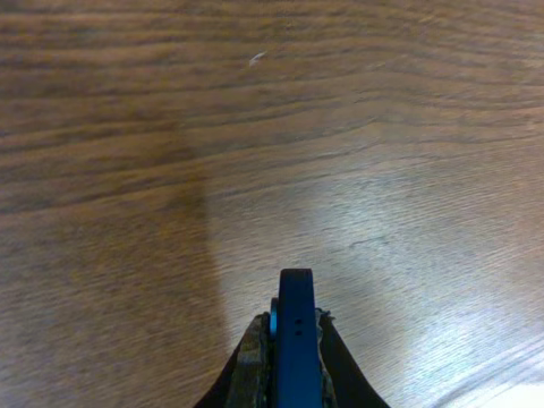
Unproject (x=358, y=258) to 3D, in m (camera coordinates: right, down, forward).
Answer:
(0.034, 0.022, 0.144)

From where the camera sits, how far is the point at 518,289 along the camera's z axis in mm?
204

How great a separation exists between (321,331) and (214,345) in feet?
0.190

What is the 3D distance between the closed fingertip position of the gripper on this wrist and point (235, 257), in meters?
0.035

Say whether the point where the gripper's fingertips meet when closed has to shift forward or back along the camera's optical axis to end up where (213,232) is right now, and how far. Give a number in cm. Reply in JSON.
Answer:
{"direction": "forward", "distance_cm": 2.0}

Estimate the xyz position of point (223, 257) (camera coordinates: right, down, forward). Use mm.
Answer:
(-15, 17, 119)

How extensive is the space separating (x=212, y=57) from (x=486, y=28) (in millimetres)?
114

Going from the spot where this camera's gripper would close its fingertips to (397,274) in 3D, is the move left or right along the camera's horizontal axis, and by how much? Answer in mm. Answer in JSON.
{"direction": "right", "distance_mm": 49}

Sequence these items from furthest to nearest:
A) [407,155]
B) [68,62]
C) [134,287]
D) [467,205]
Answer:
[467,205] → [407,155] → [134,287] → [68,62]

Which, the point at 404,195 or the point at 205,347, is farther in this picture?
the point at 404,195

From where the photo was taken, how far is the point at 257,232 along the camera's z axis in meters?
0.122

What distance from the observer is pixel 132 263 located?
0.107 m

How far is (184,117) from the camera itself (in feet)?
0.337

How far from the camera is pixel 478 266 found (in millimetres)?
180

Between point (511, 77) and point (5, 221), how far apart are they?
19.1 centimetres

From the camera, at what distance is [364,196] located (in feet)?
0.448

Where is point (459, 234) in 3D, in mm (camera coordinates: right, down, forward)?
(88, 14, 167)

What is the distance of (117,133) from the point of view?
0.097m

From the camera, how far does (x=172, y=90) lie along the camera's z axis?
100mm

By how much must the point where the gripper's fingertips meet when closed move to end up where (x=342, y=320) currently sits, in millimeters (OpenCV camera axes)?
(24, 14, 54)

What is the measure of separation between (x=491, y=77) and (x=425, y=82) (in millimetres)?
39

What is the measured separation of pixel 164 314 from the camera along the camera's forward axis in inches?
4.55

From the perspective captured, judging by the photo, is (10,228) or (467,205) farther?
(467,205)

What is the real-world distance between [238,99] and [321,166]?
36 millimetres

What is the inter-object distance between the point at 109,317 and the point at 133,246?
0.88 inches

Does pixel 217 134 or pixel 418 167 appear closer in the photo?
pixel 217 134

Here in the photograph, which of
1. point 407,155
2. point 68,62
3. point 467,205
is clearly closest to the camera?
point 68,62
